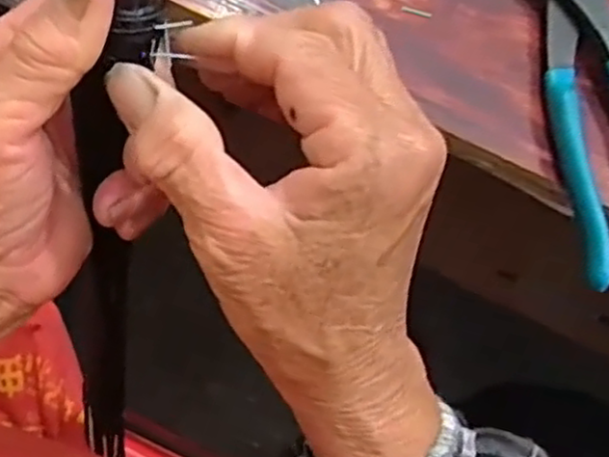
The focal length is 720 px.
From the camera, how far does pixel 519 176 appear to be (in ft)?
1.23

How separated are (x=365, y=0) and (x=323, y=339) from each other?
0.22 m

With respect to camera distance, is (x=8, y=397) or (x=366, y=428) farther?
(x=8, y=397)

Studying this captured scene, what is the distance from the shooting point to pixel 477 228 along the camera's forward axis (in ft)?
3.74

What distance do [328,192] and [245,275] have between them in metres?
0.03

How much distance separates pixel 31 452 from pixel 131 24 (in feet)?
0.81

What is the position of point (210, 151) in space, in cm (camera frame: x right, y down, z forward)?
(-2.7, -2.1, 20.4)

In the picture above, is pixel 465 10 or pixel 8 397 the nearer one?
pixel 465 10

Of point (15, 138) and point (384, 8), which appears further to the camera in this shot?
point (384, 8)

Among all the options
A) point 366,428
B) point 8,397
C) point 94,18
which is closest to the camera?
point 94,18

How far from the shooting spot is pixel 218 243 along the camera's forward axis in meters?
0.20

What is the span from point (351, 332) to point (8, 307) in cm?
11.9

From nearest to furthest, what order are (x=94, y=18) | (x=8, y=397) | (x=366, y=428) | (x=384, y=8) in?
(x=94, y=18) < (x=366, y=428) < (x=384, y=8) < (x=8, y=397)

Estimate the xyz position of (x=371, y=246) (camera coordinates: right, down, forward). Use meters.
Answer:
(0.017, 0.005, 0.203)

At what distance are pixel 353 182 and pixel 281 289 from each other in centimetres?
3.6

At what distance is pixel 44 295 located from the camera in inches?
9.64

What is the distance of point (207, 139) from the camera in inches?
8.03

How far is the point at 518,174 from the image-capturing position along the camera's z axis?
374mm

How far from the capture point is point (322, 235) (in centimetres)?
20.2

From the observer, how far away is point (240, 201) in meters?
0.20

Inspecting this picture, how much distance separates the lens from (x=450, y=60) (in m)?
0.37

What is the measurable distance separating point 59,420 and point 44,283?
194 millimetres

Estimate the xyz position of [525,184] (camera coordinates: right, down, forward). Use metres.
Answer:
(0.102, -0.020, 0.376)
